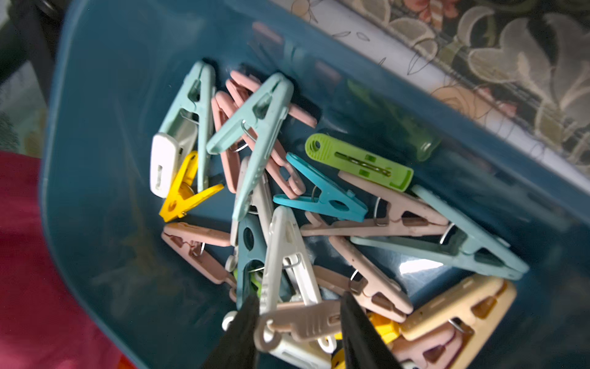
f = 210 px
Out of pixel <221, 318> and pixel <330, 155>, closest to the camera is pixel <330, 155>.
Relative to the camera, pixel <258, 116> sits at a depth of 11 centimetres.
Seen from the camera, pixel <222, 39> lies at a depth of 11 centimetres.
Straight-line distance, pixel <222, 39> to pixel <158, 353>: 16 centimetres.
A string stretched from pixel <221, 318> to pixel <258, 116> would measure 13 centimetres.
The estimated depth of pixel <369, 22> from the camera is 11 centimetres.
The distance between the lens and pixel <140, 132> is 13 centimetres.
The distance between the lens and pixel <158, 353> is 12 centimetres.
